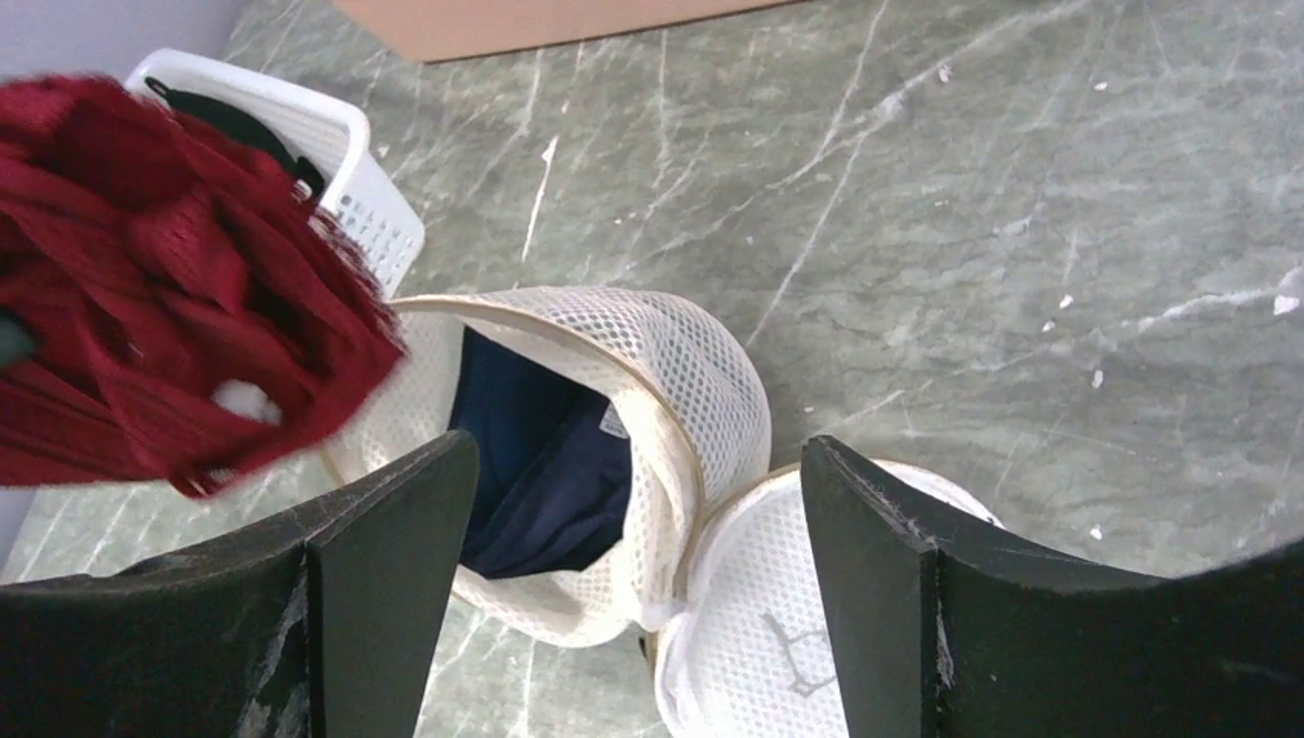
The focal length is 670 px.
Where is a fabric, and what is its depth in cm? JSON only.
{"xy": [188, 288], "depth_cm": 17.4}
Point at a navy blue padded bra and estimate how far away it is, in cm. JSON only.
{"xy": [549, 508], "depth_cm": 32.4}
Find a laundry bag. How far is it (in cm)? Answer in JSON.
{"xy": [591, 352], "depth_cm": 26.1}
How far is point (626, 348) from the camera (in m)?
0.266
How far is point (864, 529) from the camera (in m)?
0.102
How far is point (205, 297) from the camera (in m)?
0.177
